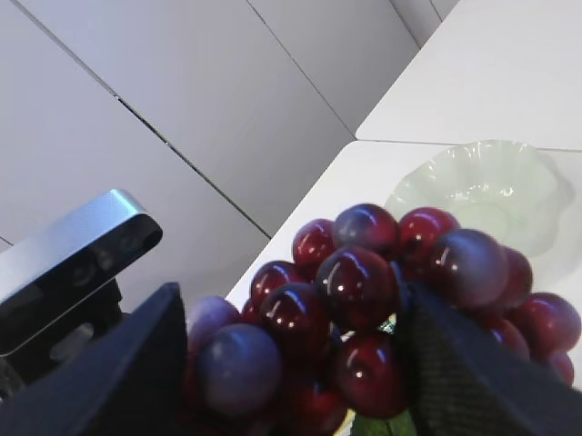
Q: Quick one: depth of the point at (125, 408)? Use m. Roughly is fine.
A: About 0.08 meters
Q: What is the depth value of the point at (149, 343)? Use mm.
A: About 91 millimeters
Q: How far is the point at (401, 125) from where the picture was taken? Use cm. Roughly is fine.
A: About 89 centimeters
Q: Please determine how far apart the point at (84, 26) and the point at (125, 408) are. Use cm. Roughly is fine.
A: About 123 centimeters
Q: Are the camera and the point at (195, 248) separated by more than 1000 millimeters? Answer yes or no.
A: Yes
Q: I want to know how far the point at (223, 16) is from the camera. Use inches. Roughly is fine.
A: About 50 inches
